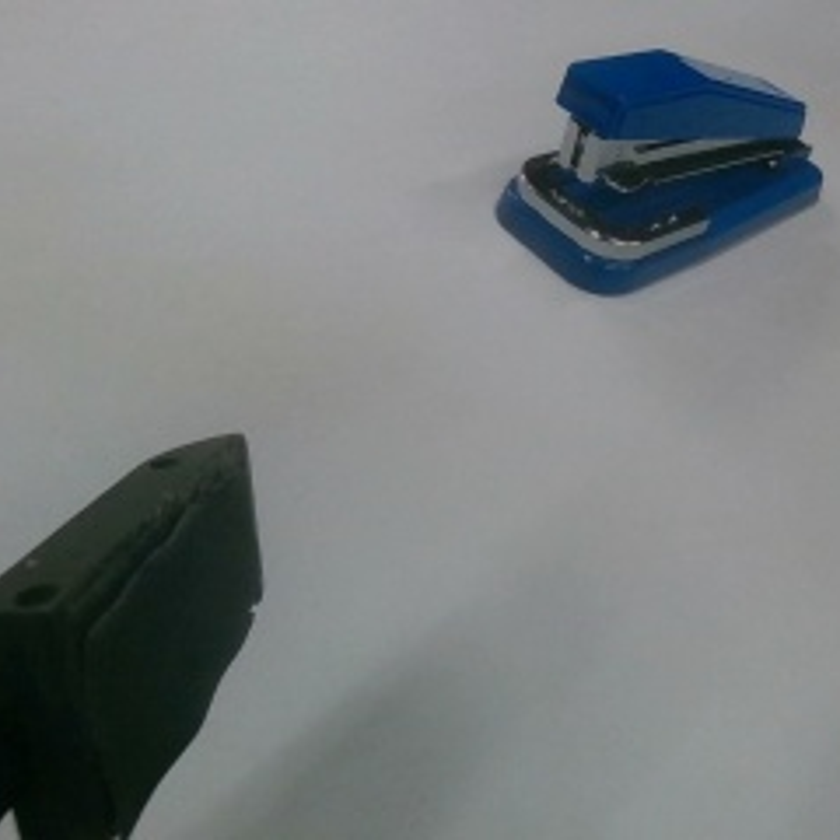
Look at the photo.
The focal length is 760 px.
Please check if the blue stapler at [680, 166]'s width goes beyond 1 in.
yes
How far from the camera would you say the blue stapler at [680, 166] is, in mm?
245 mm
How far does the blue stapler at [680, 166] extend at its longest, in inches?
4.0 in
